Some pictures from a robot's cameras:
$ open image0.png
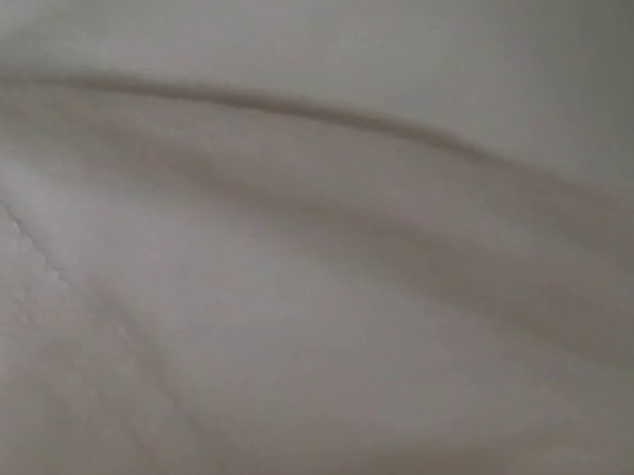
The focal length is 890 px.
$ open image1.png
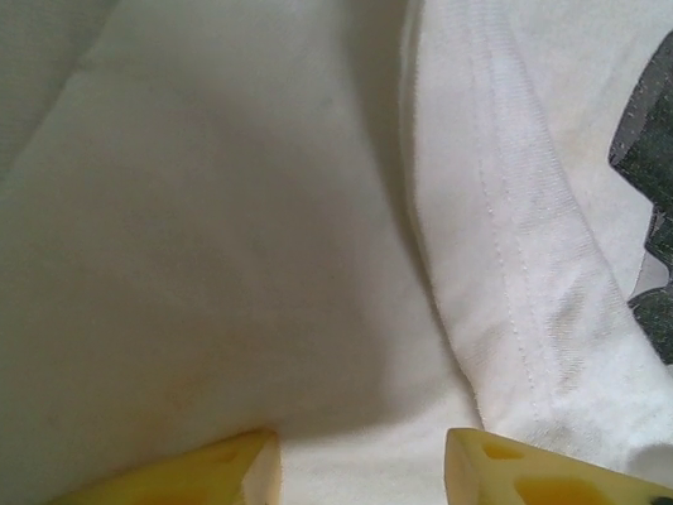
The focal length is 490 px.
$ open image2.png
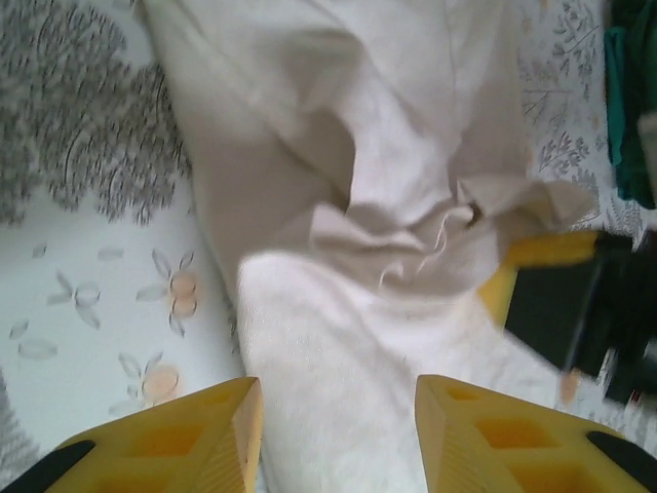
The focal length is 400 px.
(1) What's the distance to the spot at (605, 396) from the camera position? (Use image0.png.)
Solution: 0.13 metres
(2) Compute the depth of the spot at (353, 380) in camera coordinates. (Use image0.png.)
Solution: 0.13 metres
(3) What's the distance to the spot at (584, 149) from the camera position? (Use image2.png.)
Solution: 0.38 metres
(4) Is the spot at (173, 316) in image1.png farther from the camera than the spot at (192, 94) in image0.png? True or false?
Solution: false
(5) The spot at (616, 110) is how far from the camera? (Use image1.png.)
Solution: 0.12 metres
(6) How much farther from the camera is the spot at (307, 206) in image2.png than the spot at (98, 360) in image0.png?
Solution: 0.05 metres
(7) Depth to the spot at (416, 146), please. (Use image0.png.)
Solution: 0.13 metres
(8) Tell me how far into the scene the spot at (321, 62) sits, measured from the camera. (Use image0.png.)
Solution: 0.14 metres
